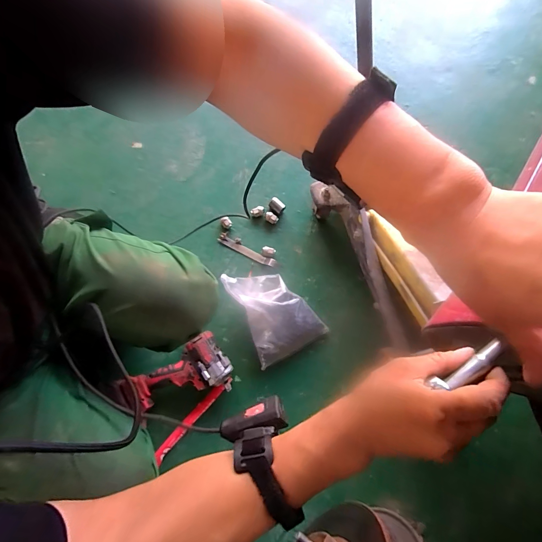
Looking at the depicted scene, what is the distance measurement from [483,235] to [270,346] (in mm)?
556

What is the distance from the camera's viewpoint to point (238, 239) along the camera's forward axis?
0.809 metres

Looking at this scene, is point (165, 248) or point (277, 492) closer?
point (277, 492)

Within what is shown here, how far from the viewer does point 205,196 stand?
0.838m

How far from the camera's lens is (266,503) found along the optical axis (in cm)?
26.5

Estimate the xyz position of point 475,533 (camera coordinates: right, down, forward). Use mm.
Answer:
(453, 579, 699)

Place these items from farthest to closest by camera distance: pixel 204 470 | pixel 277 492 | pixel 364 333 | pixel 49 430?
1. pixel 364 333
2. pixel 49 430
3. pixel 204 470
4. pixel 277 492

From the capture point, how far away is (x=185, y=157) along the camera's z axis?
85.5 cm

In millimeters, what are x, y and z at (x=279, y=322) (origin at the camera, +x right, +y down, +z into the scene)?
(18, 114, 698)

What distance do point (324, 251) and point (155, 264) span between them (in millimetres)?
491

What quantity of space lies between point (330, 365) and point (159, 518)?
53.0 cm

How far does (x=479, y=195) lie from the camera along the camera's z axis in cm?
20.0

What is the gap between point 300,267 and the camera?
0.810 metres

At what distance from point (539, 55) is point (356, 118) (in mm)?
1288

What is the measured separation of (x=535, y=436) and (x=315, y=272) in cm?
66.0

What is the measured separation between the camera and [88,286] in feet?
1.456

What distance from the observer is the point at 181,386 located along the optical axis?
0.703 meters

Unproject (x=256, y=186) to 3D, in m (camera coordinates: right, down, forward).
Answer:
(-0.040, -0.224, 0.841)

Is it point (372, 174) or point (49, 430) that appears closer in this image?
point (372, 174)

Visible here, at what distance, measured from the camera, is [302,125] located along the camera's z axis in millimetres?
228

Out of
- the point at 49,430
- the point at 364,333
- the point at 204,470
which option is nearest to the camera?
the point at 204,470

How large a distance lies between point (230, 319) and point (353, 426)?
0.511 m
